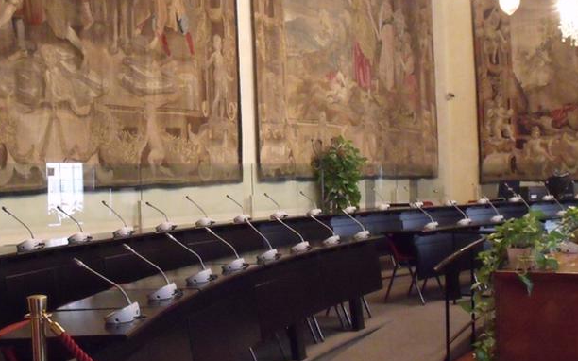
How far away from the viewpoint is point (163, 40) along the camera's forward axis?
1027cm

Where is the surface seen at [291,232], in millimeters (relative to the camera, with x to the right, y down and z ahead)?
(28, 677, 10545)

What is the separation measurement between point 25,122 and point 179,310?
4.03 meters

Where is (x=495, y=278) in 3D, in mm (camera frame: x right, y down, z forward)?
(1151, 544, 4616)

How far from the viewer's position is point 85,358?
3066mm

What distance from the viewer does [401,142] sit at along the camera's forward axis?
17307 millimetres

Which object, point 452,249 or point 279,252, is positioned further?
point 452,249

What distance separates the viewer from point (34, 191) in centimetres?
819

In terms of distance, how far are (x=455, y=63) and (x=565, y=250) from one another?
15.0 meters

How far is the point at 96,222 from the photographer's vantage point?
29.6 ft

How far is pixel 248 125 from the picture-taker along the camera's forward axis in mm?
12143

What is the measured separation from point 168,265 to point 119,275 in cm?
99

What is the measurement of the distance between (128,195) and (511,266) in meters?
5.85

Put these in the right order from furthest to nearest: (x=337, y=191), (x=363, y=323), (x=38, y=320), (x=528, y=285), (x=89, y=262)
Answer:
(x=337, y=191) → (x=363, y=323) → (x=89, y=262) → (x=528, y=285) → (x=38, y=320)

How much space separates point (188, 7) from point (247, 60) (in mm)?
1663

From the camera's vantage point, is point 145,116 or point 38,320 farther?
point 145,116

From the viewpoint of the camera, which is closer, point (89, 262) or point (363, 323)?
point (89, 262)

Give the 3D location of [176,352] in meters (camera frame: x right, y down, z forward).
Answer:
(-0.66, 1.00, 4.72)

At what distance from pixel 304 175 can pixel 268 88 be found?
167 cm

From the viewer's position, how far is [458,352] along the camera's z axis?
298 inches

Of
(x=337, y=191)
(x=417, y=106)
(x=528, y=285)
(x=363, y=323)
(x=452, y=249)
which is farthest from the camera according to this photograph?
(x=417, y=106)

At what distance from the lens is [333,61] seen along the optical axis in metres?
14.7

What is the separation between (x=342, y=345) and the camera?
26.0ft
